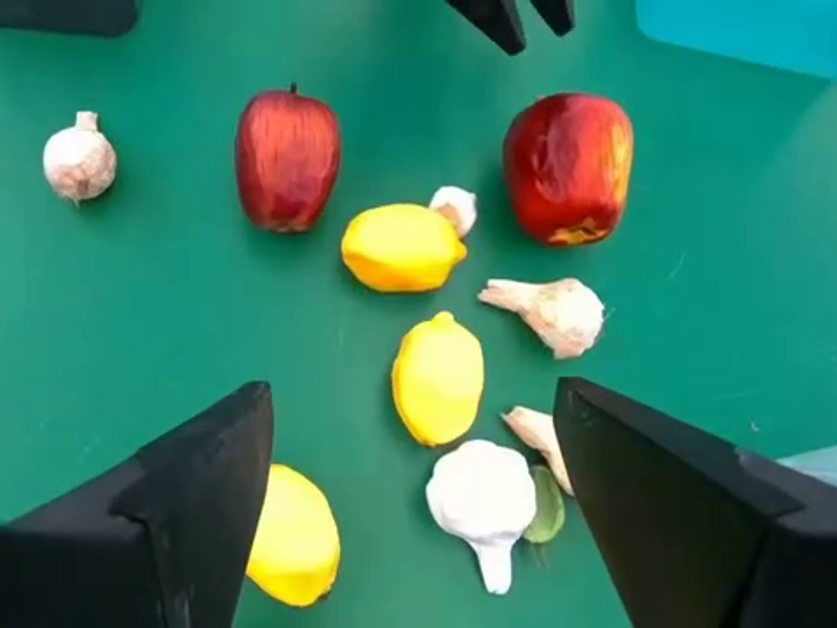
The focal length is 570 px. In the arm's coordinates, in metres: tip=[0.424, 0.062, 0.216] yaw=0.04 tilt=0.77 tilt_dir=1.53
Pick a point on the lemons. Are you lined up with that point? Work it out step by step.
Lemons: at (435, 377)
Spot straight below the gripper: (341, 506)
Error right in the image ≈ 0.043 m
Error up in the image ≈ 0.059 m
Image right, in the arm's axes = (cos(yaw), sin(yaw)) = (cos(0.04), sin(0.04)) = (0.999, 0.040)
Image up, in the arm's axes = (-sin(yaw), cos(yaw)) = (-0.040, 0.999)
Move = error right × image right + error up × image up = 0.043 × (0.999, 0.040) + 0.059 × (-0.040, 0.999) = (0.041, 0.061) m
Target = tip + move = (0.424, 0.062) + (0.041, 0.061) = (0.465, 0.123) m
Length of the move = √(0.041² + 0.061²) = 0.073 m
Lined up (within 0.02 m)? 0.073 ≥ 0.02, so no
